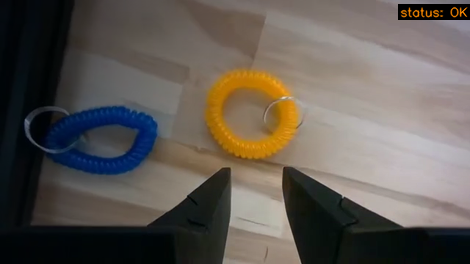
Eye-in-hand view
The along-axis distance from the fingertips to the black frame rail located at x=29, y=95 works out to 0.7 in.
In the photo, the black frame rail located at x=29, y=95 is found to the left of the gripper.
